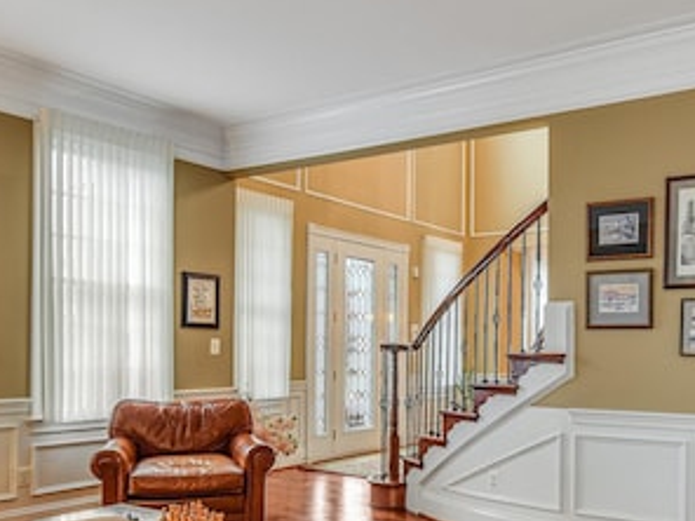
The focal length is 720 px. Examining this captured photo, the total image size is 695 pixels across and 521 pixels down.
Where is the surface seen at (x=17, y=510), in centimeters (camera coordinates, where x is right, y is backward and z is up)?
(-214, -489, -166)

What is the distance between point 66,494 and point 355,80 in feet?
11.5

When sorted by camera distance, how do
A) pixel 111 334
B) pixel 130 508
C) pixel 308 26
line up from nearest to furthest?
pixel 130 508, pixel 308 26, pixel 111 334

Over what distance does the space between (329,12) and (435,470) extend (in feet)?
9.93

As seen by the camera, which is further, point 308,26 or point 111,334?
point 111,334

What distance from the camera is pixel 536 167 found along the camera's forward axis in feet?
30.0

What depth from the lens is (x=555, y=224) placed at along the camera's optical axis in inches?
176

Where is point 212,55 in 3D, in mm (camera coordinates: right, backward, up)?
(-810, -4851, 1256)

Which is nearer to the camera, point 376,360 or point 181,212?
point 181,212

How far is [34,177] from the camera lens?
521 centimetres

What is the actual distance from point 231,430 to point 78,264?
5.19 ft

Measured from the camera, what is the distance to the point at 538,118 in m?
4.61

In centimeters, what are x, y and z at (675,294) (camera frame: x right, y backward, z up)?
(186, -390, -19)

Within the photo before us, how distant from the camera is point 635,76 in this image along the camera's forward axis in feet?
13.8

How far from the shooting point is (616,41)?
4205mm

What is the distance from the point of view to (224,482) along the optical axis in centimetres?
430

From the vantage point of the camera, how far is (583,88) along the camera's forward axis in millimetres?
4408

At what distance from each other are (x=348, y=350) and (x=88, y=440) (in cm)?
316

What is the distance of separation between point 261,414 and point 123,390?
1529 millimetres

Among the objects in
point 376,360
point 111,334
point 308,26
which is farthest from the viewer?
point 376,360

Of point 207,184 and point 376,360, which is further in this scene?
point 376,360

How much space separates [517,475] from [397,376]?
62.4 inches

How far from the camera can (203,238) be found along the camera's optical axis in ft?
20.5
